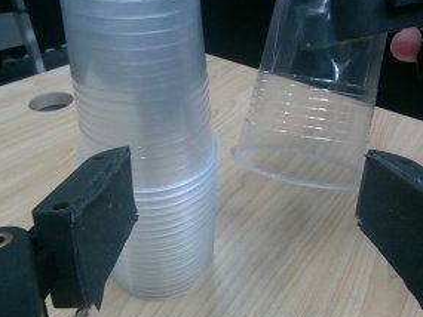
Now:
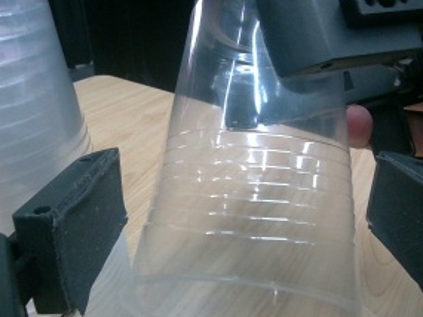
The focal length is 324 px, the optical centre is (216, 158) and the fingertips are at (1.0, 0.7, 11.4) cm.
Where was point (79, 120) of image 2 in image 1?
[205, 76]
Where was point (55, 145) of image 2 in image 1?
[189, 91]
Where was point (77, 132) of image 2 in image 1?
[202, 84]
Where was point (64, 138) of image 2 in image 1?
[195, 86]
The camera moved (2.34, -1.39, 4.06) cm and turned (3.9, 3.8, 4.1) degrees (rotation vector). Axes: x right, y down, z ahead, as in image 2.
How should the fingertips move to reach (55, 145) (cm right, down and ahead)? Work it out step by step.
Same point in image 1: (189, 91)
Lens distortion: small
Corrected for the turn = (189, 91) rotated by (-3.9, -3.8, -4.1) degrees = (164, 116)
Shift in x = 164 - 55 = 109 px
Pixels from centre = 164 - 216 = -52 px
Depth = (focal length * move right - pixels from centre * move ahead) / shift = (324 * 2.34 - (-52) * 4.06) / 109 = (758.16 - (-211.12)) / 109 = 969.28 / 109 = 8.9 cm
Right of the camera = (x - centre x) * depth / focal length = (55 - 216) * 8.9 / 324 = -4.4 cm
Down from the camera = (y - centre y) * depth / focal length = (145 - 158) * 8.9 / 324 = -0.4 cm
From the fingertips = (right, down, depth) - fingertips = (-4.4, -0.4, 8.9) - (1.0, 0.7, 11.4) = (-5.4, -1.1, -2.5) cm
Between the fingers? no
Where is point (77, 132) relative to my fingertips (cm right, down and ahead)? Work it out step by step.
Same point in image 1: (202, 84)
Lens distortion: small
Corrected for the turn = (202, 84) rotated by (-3.9, -3.8, -4.1) degrees = (176, 108)
Shift in x = 176 - 77 = 99 px
Pixels from centre = 176 - 216 = -40 px
Depth = (focal length * move right - pixels from centre * move ahead) / shift = (324 * 2.34 - (-40) * 4.06) / 99 = (758.16 - (-162.4)) / 99 = 920.56 / 99 = 9.3 cm
Right of the camera = (x - centre x) * depth / focal length = (77 - 216) * 9.3 / 324 = -4.0 cm
Down from the camera = (y - centre y) * depth / focal length = (132 - 158) * 9.3 / 324 = -0.7 cm
From the fingertips = (right, down, depth) - fingertips = (-4.0, -0.7, 9.3) - (1.0, 0.7, 11.4) = (-5.0, -1.4, -2.1) cm
Between the fingers? no
